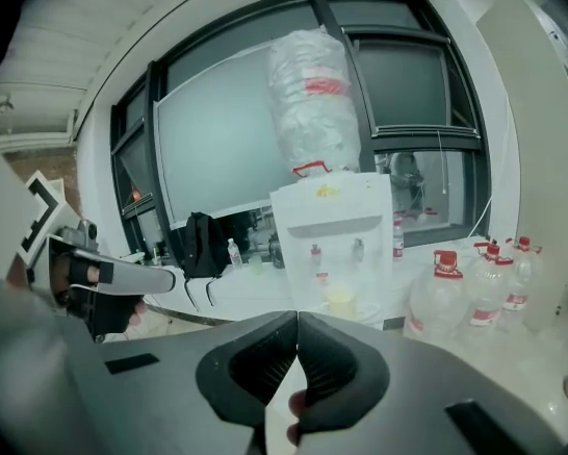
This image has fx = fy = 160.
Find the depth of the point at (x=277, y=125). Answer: 42.3 centimeters
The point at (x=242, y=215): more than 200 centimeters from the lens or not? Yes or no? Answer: no
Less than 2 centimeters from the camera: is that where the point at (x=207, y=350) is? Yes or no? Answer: no
